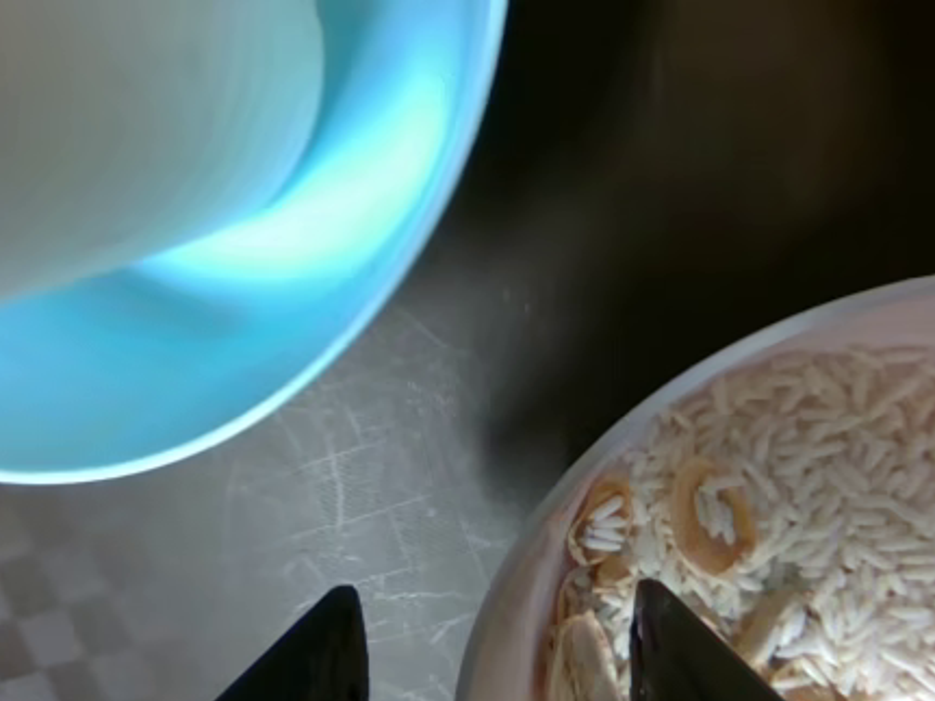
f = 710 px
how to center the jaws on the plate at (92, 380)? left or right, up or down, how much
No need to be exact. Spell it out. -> Left: six centimetres / up: three centimetres
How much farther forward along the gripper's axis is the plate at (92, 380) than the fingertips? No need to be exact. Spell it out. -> Two centimetres
